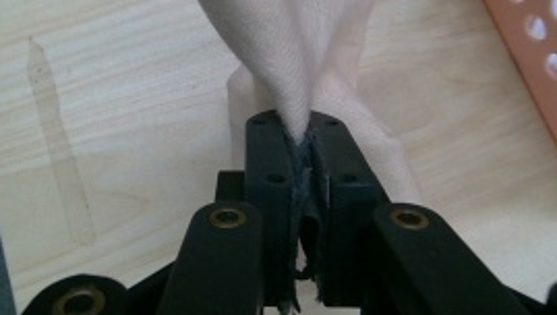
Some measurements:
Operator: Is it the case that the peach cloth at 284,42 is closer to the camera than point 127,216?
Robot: yep
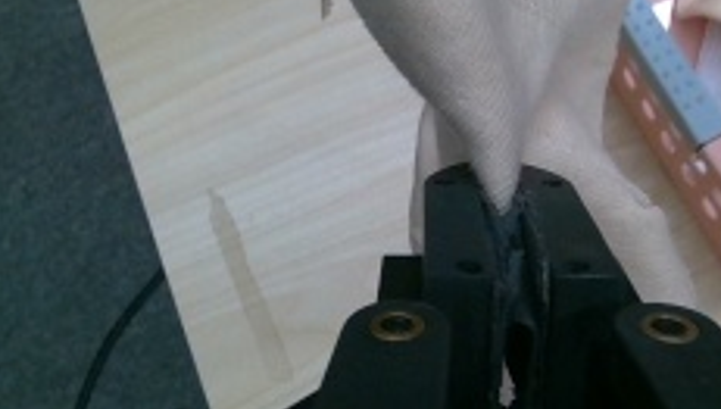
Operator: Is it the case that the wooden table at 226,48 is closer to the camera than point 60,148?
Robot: yep
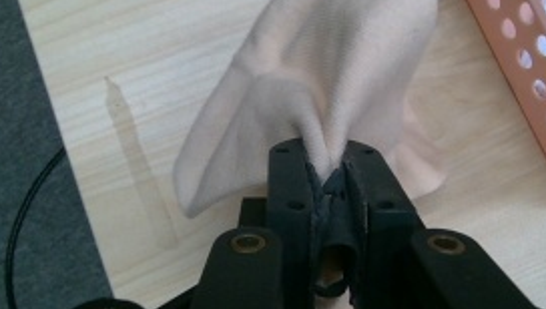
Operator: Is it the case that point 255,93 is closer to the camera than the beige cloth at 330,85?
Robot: nope
